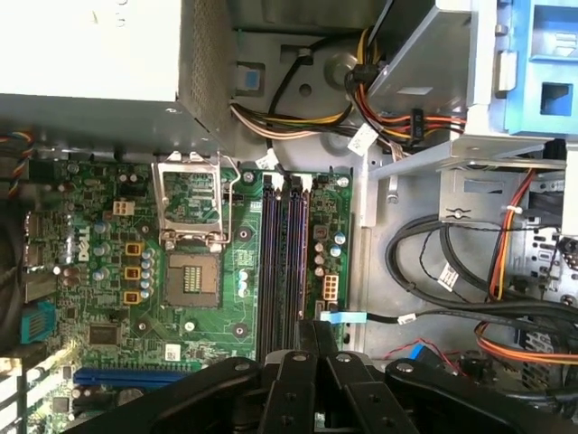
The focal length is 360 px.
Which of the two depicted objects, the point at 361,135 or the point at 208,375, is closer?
the point at 208,375

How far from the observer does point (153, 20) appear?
126 mm

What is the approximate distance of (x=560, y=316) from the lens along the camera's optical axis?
23.4cm

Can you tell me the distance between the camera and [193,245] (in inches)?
10.64

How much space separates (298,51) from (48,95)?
19.7 cm

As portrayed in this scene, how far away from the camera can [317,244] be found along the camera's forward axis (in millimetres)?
262

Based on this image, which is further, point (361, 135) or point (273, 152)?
point (273, 152)

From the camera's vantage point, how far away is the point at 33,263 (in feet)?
0.86

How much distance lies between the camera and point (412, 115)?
0.816ft

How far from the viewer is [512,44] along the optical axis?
124 millimetres

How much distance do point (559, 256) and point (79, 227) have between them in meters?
0.36

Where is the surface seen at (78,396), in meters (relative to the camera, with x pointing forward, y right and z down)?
(0.269, -0.161, 0.133)

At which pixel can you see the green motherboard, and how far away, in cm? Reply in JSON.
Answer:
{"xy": [109, 272], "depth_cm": 27.0}

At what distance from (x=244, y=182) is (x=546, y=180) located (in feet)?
0.70

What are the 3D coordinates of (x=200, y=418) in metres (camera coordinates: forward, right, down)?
(0.094, -0.024, 0.053)

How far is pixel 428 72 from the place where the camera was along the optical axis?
0.611 ft

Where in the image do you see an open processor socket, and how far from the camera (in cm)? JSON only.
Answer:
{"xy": [191, 281], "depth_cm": 27.2}

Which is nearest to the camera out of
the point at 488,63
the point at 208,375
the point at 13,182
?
the point at 208,375
